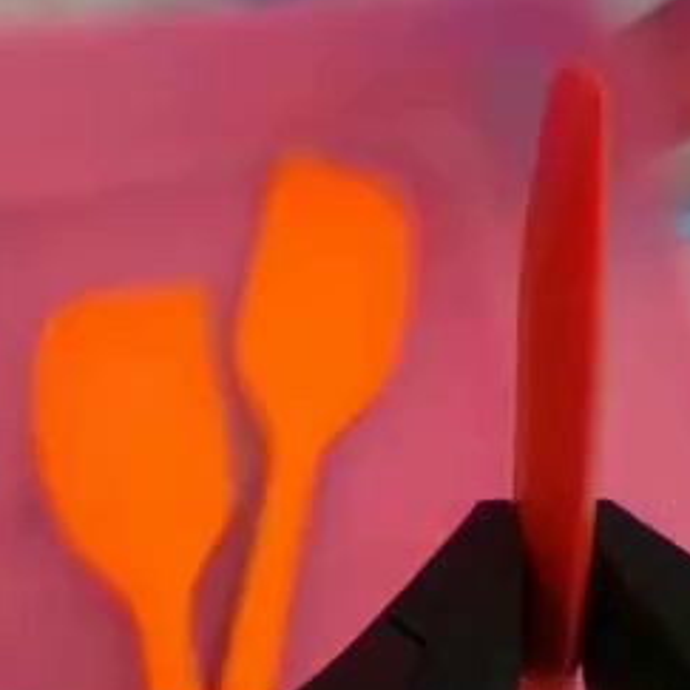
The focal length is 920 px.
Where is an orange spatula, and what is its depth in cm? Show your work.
Position in the image: (129, 418)
Endpoints: (60, 516), (230, 498)
Apparent span = √((230 − 60)² + (516 − 498)²) = 171 px
Actual span ≈ 3.6 cm
Depth = focal length × actual span / apparent span = 920 × 3.6 / 171 = 19.4 cm
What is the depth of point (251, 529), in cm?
21.6
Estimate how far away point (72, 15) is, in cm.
21.3
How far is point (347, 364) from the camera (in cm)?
22.7
